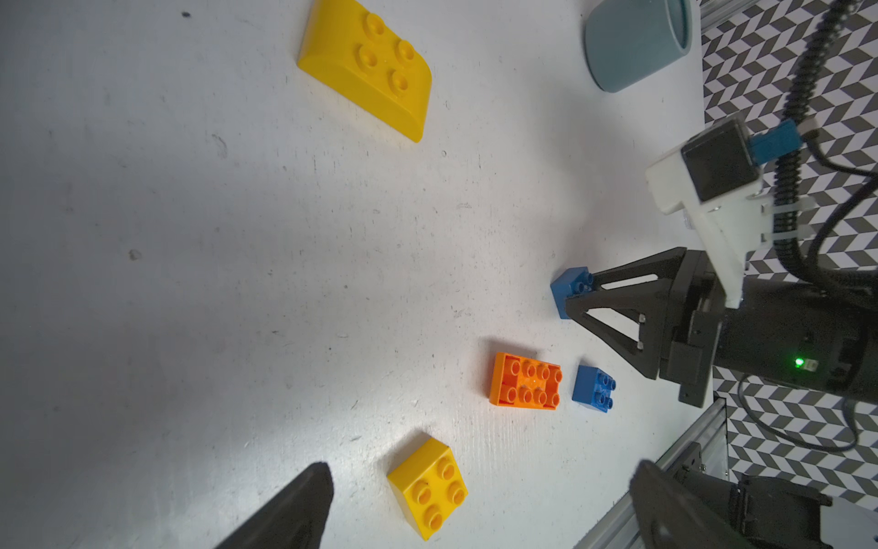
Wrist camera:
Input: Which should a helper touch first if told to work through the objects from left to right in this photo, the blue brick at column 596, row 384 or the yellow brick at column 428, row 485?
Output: The yellow brick
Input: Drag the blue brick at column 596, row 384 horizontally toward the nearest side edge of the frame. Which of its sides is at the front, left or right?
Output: Right
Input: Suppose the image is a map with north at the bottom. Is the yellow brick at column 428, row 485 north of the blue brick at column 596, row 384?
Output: Yes
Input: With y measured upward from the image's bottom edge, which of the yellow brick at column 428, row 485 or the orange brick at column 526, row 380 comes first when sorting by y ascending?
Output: The yellow brick
